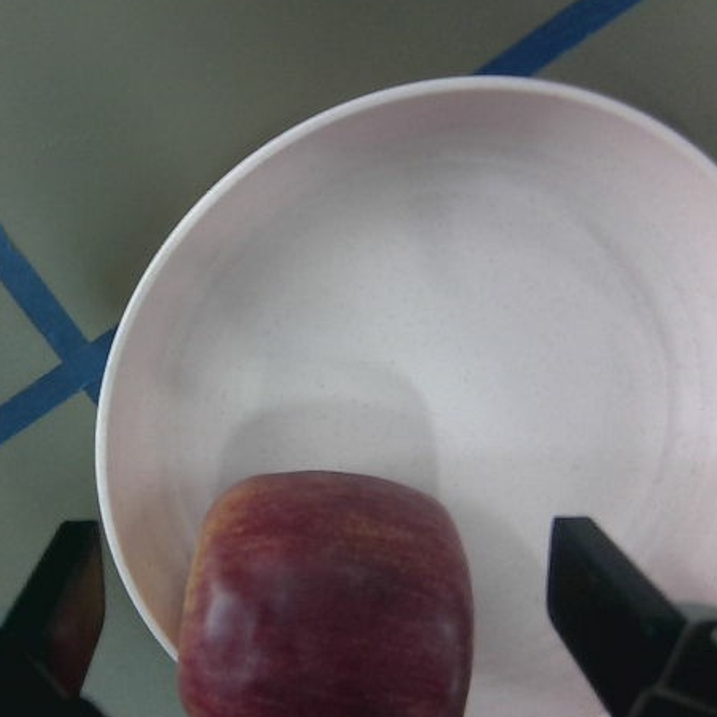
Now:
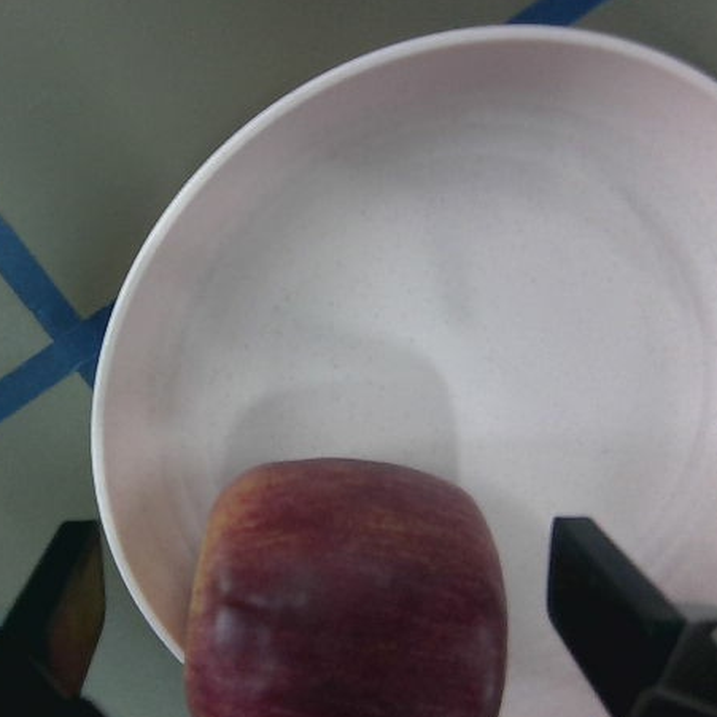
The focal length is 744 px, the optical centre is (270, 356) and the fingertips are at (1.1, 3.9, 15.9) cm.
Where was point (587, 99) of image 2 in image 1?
[553, 142]
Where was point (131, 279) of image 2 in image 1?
[133, 302]
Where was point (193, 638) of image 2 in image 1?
[184, 634]
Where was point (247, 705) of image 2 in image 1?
[233, 695]
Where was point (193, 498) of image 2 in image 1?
[189, 509]
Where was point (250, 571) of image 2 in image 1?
[237, 572]
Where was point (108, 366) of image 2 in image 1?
[112, 383]
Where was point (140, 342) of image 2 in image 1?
[141, 362]
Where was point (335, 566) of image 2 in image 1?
[314, 568]
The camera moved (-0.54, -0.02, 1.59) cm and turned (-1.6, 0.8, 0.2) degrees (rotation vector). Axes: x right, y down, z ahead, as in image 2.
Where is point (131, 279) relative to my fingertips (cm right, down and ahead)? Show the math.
Match in image 1: (133, 302)
Lens distortion: small
With the camera's turn undone = (133, 302) rotated by (1.6, -0.8, -0.2) degrees = (122, 281)
Disparity in x = 122 - 131 = -9 px, too small to triangulate
Depth ≈ 16.8 cm
Right of the camera = (x - centre x) * depth / focal length = (131 - 270) * 16.8 / 744 = -3.1 cm
Down from the camera = (y - centre y) * depth / focal length = (279 - 356) * 16.8 / 744 = -1.7 cm
Offset = (right, down, depth) - fingertips = (-3.1, -1.7, 16.8) - (1.1, 3.9, 15.9) = (-4.2, -5.6, 0.9) cm
Between the fingers? no
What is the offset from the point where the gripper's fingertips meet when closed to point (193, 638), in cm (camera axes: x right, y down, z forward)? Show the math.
Match in image 1: (184, 634)
Lens distortion: small
With the camera's turn undone = (184, 634) rotated by (1.6, -0.8, -0.2) degrees = (175, 611)
Disparity in y = 611 - 638 = -27 px
Pixels from centre = 611 - 356 = 255 px
Depth = (focal length * move down - pixels from centre * move ahead) / disparity = (744 * (-0.02) - 255 * 1.59) / (-27) = (-14.88 - 405.45) / (-27) = -420.33 / (-27) = 15.6 cm
Right of the camera = (x - centre x) * depth / focal length = (193 - 270) * 15.6 / 744 = -1.6 cm
Down from the camera = (y - centre y) * depth / focal length = (638 - 356) * 15.6 / 744 = 5.9 cm
Offset = (right, down, depth) - fingertips = (-1.6, 5.9, 15.6) - (1.1, 3.9, 15.9) = (-2.7, 2.0, -0.3) cm
Between the fingers? no
